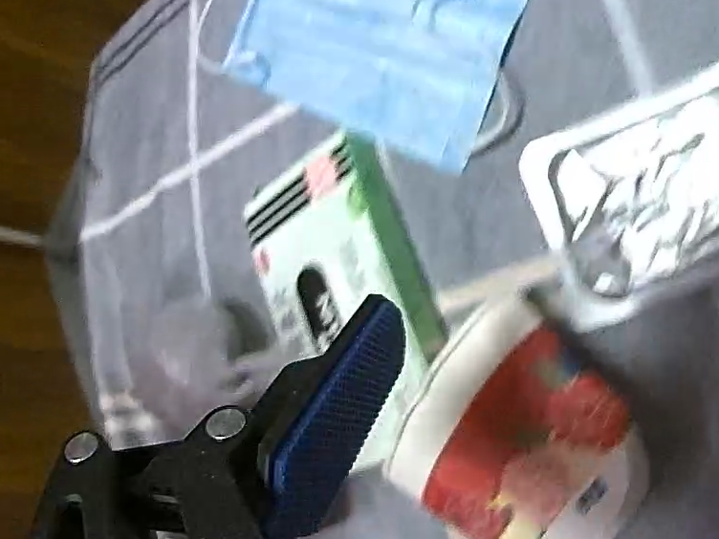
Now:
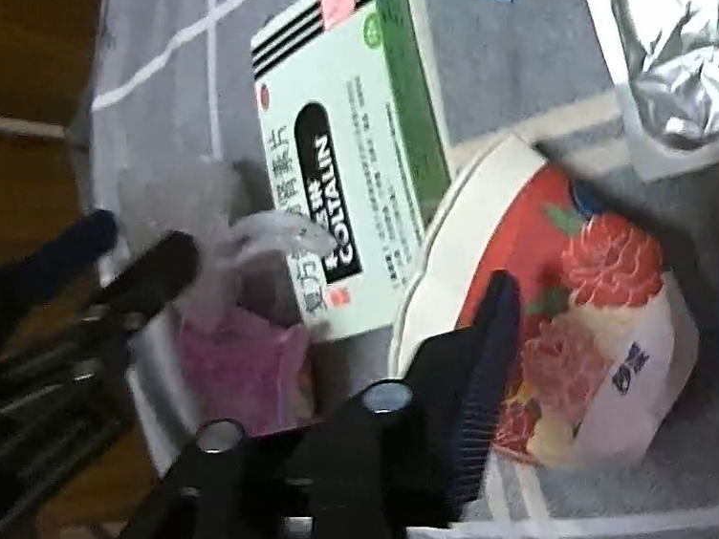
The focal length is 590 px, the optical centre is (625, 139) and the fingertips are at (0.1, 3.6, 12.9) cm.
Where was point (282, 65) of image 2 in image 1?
[278, 232]
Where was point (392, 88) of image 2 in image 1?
[382, 253]
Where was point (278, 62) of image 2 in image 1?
[274, 229]
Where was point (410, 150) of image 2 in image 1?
[405, 304]
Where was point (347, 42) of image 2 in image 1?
[334, 212]
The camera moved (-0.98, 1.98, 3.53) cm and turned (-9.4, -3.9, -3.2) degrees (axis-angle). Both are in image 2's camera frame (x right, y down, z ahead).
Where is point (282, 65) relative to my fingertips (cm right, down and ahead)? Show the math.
In image 1: (278, 232)
Lens distortion: too large to triangulate
Depth by eye ≈ 19.9 cm
Right of the camera ≈ -13.2 cm
Down from the camera ≈ -2.9 cm
Offset = (right, down, depth) - fingertips = (-13.2, -2.9, 19.9) - (0.1, 3.6, 12.9) = (-13.3, -6.5, 7.0) cm
If I closed now, would that point be between the fingertips? no
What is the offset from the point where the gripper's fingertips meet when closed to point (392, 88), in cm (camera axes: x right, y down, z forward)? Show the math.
In image 1: (382, 253)
Lens distortion: too large to triangulate
Depth by eye ≈ 18.1 cm
Right of the camera ≈ -7.6 cm
Down from the camera ≈ -1.7 cm
Offset = (right, down, depth) - fingertips = (-7.6, -1.7, 18.1) - (0.1, 3.6, 12.9) = (-7.7, -5.3, 5.2) cm
If I closed now, would that point be between the fingertips? no
